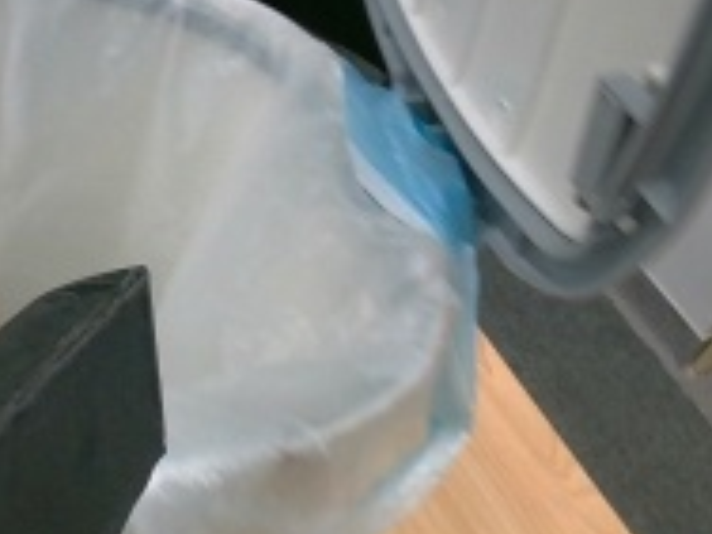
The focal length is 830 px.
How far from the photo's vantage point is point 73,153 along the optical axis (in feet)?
0.932

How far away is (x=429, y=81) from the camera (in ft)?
0.736

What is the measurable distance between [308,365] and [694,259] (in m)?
1.509

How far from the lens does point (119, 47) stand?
26.8cm

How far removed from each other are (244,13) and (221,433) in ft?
0.521

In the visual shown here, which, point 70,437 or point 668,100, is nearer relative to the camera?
point 70,437

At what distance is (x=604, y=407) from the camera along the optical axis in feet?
4.649

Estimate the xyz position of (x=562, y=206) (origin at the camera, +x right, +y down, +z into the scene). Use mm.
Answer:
(44, -13, 173)

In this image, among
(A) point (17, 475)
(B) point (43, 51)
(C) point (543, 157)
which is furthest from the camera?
(B) point (43, 51)

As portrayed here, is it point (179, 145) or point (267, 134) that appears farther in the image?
point (179, 145)

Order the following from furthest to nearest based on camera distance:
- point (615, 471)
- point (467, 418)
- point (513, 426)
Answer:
point (615, 471), point (513, 426), point (467, 418)

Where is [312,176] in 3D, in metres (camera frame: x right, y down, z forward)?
(-0.011, -0.024, 0.221)

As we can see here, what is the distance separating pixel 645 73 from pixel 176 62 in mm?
179

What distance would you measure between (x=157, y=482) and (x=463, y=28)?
0.452 feet

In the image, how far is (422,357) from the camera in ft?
0.593

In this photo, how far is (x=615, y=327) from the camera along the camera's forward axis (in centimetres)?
158.8

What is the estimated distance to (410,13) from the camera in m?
0.239

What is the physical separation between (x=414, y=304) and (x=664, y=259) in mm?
1522

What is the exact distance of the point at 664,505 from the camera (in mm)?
1300

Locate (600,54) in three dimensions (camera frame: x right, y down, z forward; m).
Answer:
(0.047, -0.041, 0.153)

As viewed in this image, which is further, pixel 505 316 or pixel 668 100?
pixel 505 316

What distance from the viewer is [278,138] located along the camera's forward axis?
0.240m

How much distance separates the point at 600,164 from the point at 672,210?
0.015 metres
